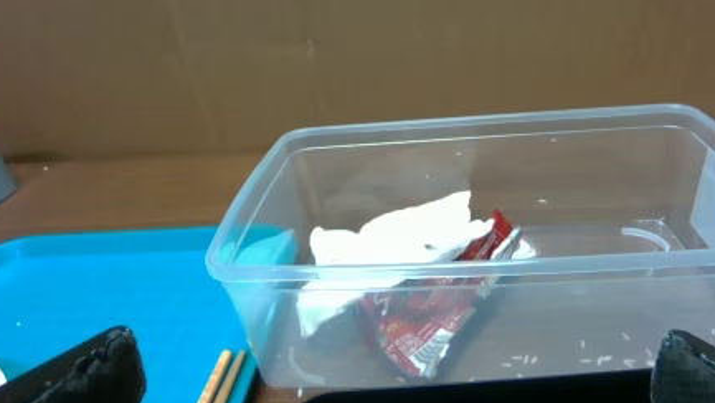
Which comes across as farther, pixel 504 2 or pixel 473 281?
pixel 504 2

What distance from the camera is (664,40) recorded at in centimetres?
52.6

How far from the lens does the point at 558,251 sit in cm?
41.0

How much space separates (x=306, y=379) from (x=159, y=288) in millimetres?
176

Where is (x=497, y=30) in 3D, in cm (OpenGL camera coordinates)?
(15.0, 18.1, -54.8)

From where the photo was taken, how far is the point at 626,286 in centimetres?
26.2

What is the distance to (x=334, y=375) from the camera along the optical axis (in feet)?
1.071

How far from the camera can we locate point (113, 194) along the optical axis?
0.617 metres

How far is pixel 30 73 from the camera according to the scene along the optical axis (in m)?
0.666

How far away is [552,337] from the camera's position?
29.1 cm

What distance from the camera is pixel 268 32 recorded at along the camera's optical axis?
23.22 inches

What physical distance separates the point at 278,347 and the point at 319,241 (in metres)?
0.123

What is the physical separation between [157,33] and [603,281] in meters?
0.546

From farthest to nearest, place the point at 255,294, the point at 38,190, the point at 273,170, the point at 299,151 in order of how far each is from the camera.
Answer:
the point at 38,190, the point at 299,151, the point at 273,170, the point at 255,294

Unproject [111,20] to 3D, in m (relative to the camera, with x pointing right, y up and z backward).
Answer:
(-0.278, 0.206, -0.612)

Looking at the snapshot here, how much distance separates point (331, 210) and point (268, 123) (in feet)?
0.777

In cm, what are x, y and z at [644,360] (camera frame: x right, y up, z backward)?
(16.1, -8.9, -29.5)

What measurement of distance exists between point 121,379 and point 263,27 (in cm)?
54.5

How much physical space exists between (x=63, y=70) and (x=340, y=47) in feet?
1.125

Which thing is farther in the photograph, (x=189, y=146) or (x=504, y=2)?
(x=189, y=146)

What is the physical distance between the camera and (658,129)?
1.246 ft

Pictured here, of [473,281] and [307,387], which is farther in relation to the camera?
[307,387]

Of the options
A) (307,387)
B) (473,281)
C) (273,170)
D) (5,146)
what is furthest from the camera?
(5,146)
